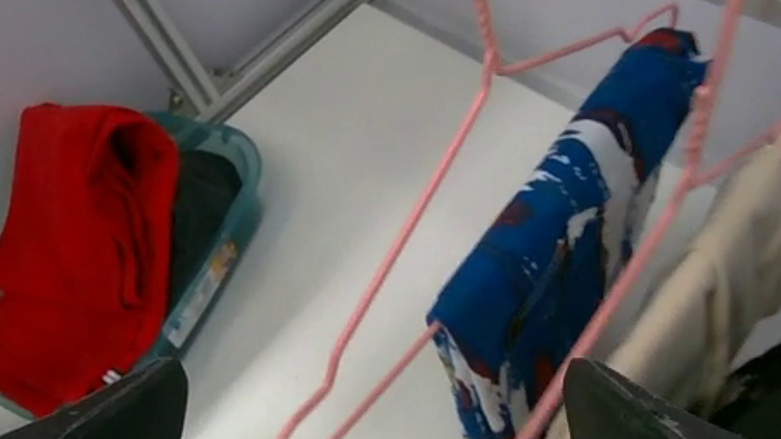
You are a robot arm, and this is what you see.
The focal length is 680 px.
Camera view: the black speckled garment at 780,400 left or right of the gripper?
Right, as far as I can tell.
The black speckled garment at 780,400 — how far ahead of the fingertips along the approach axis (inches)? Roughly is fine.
About 3 inches, forward only.
